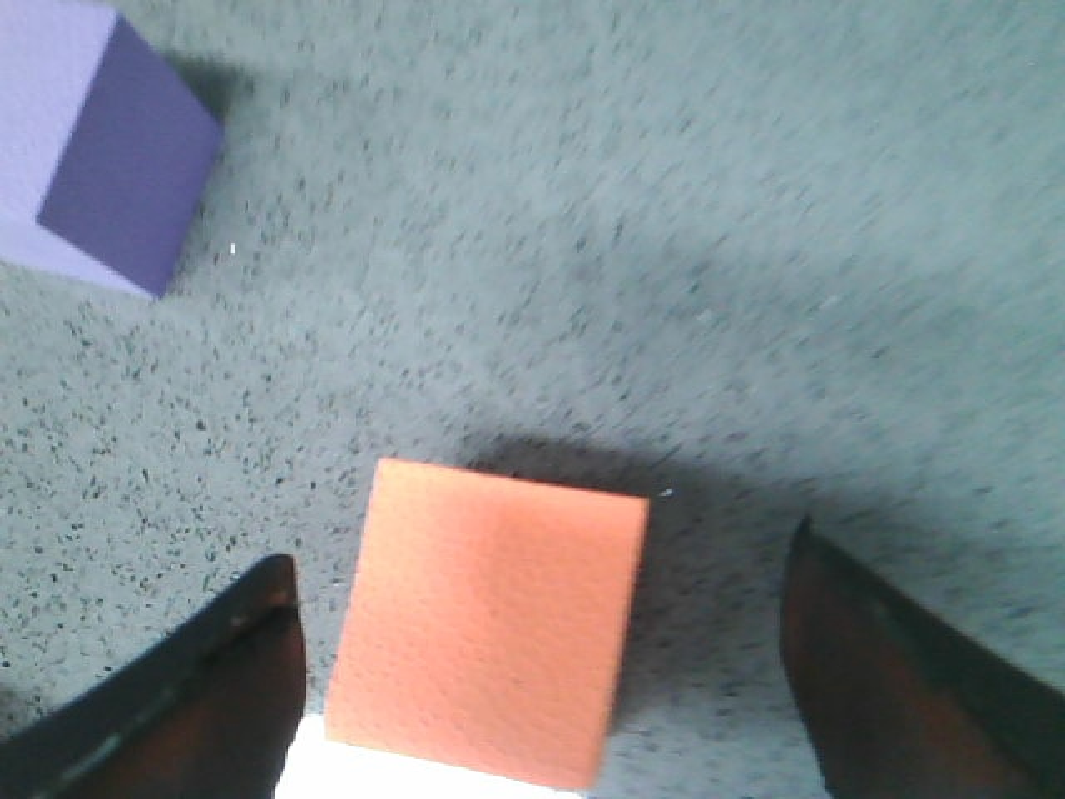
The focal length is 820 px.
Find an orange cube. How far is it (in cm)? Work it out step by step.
Pixel: (478, 658)
Endpoints: (457, 764), (512, 480)
Span in the image = sqrt((512 - 457)**2 + (764 - 480)**2) = 289 px
Real span ~ 5.7 cm
Distance from the camera = focal length * real span / span in the image = 820 * 5.7 / 289 = 16.2 cm
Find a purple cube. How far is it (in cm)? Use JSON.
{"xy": [108, 142], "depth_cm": 21.8}
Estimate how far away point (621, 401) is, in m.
0.241
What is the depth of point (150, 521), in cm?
24.6
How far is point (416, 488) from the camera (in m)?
0.177
